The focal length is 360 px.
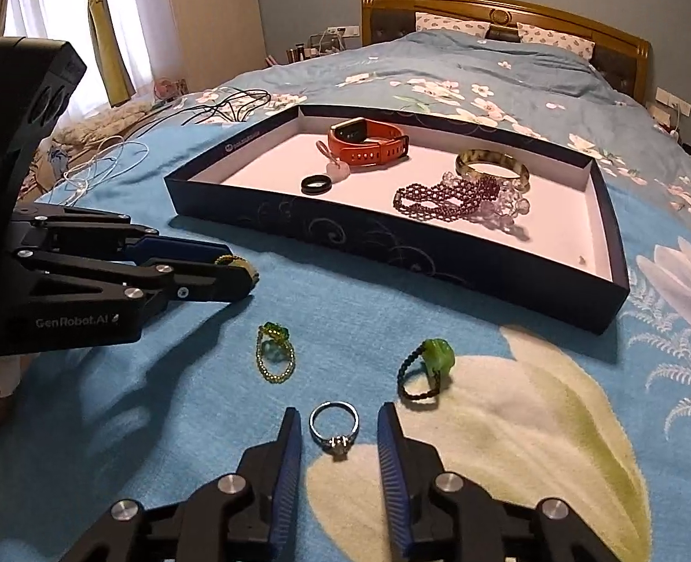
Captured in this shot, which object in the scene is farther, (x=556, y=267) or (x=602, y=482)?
(x=556, y=267)

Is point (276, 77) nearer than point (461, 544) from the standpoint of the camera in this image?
No

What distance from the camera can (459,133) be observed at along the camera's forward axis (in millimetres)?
293

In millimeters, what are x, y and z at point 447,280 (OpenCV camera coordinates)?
(51, -1, 175)

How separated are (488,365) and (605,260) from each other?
0.362ft

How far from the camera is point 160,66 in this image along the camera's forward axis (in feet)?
6.77

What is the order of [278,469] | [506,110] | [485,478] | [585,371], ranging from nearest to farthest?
1. [278,469]
2. [485,478]
3. [585,371]
4. [506,110]

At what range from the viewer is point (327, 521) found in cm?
9.6

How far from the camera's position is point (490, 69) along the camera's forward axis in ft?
3.59

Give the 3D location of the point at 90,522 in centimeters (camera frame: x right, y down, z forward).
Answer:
(-10.3, 9.2, 8.9)

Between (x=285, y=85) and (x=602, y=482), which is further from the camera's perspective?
(x=285, y=85)

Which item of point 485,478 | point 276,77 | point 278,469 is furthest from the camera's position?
point 276,77

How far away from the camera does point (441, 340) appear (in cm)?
13.6

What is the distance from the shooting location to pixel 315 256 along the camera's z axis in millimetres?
198

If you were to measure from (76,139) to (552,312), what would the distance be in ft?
7.78

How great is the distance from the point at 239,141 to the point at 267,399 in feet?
0.81

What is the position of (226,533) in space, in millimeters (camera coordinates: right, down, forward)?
(-24, 50, 55)

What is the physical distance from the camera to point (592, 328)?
0.472 feet

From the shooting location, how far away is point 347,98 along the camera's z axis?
24.24 inches

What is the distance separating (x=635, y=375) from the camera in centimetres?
12.4

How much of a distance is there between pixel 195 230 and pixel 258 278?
0.08 meters

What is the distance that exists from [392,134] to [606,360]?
0.850ft

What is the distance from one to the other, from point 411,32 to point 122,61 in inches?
75.73
